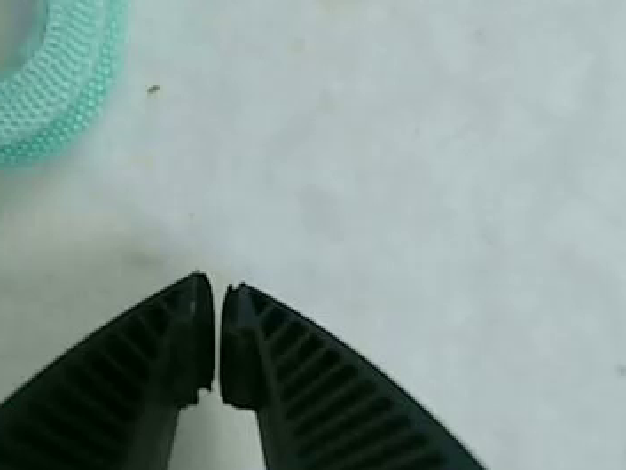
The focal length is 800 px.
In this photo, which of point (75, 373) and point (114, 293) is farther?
point (114, 293)

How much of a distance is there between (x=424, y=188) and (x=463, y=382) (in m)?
0.04

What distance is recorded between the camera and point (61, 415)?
0.10m

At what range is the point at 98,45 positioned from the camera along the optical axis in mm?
132

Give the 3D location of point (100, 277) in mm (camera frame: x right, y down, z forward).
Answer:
(-40, 8, 149)

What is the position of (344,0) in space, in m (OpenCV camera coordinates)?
(0.006, -0.046, 0.157)

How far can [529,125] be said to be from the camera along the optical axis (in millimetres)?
154

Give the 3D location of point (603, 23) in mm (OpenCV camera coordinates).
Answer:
(56, -41, 157)

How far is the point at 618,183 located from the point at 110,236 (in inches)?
3.78

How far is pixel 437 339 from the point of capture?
0.15m

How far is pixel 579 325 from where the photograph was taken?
14.9 cm

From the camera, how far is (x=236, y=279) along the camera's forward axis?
0.15m

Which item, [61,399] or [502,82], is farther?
[502,82]

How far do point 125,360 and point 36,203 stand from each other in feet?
0.17

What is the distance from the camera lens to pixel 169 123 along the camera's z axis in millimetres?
153

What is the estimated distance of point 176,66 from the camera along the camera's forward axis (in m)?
0.15

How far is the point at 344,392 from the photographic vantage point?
0.10m

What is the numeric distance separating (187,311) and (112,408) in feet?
0.08

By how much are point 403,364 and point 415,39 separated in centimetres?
6.2

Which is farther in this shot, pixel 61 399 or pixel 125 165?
pixel 125 165

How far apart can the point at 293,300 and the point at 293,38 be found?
5.1 centimetres
